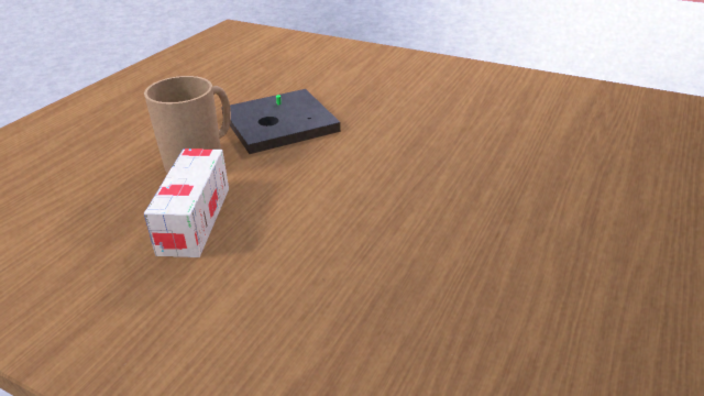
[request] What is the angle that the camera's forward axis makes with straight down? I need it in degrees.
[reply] 55
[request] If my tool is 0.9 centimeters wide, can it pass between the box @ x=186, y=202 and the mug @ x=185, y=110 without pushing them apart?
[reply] Yes.
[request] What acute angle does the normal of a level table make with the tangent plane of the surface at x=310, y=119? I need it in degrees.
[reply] 90
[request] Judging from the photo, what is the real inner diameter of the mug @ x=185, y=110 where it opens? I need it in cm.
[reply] 7.2
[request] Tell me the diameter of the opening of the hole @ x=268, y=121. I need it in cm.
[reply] 2.9
